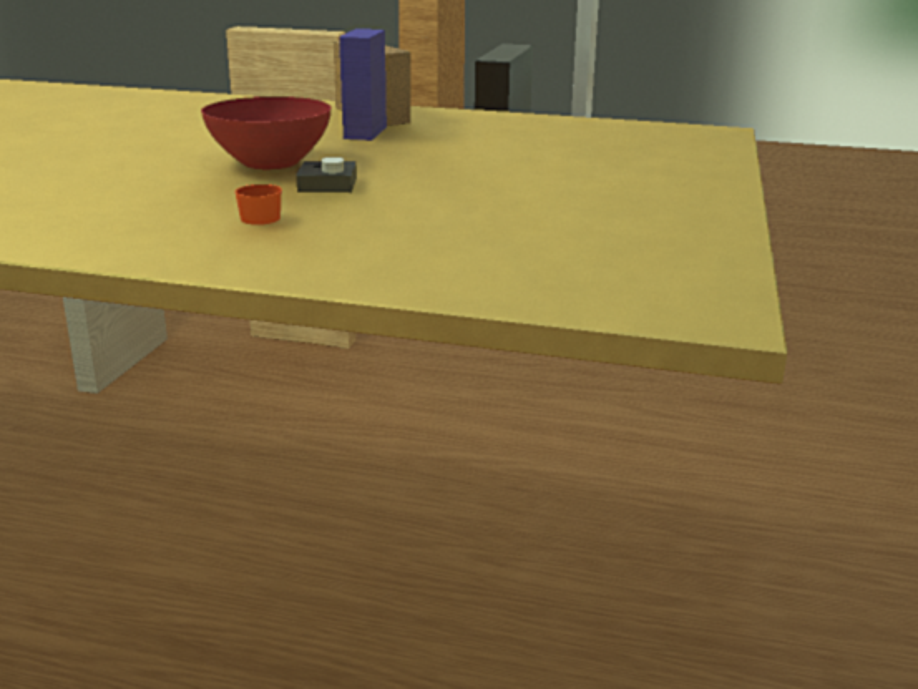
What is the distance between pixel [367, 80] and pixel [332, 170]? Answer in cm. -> 26 centimeters.
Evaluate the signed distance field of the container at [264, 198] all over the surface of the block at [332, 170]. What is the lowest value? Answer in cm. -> 8 centimeters.
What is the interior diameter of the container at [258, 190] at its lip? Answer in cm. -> 5 centimeters.
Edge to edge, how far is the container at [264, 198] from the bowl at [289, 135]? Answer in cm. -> 14 centimeters.
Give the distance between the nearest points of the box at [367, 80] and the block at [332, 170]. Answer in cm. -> 20 centimeters.
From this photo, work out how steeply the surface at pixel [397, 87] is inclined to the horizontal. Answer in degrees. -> 90°.
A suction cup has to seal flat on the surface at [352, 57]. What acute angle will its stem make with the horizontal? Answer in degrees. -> 0°.
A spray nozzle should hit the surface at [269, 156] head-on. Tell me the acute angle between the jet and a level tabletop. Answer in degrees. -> 42°.
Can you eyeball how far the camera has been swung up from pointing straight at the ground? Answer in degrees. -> 64°.
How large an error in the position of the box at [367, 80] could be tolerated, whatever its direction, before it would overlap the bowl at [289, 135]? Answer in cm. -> 7 centimeters.
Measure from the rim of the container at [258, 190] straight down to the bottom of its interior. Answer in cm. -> 3 centimeters.
